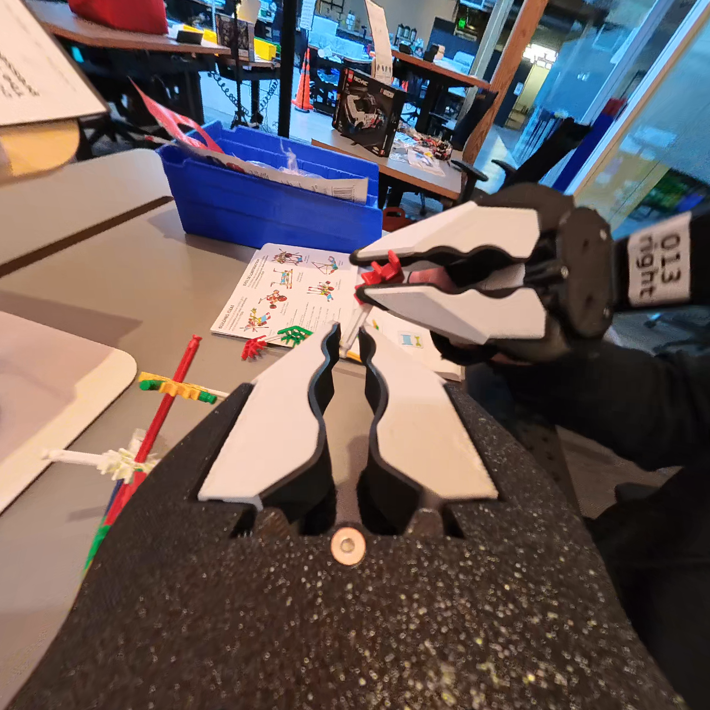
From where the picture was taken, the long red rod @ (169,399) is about 185 mm away.
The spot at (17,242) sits 340 mm from the camera.
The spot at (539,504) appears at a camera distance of 61 mm.
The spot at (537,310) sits 153 mm from the camera.
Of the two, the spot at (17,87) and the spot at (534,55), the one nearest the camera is the spot at (17,87).
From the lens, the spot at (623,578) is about 250 mm away.
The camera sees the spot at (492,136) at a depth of 4915 mm.
